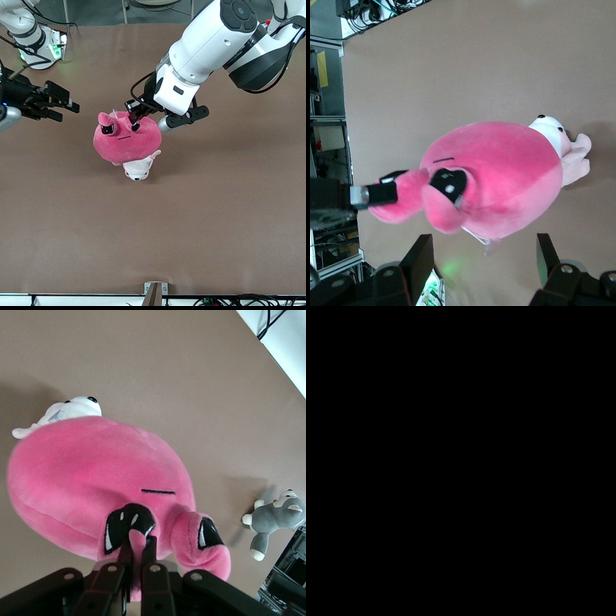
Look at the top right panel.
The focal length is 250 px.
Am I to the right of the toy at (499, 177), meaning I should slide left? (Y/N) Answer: N
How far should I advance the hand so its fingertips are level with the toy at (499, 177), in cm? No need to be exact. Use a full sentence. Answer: Only counting the approach direction, the toy at (499, 177) is forward of the fingertip plane by 8 cm.
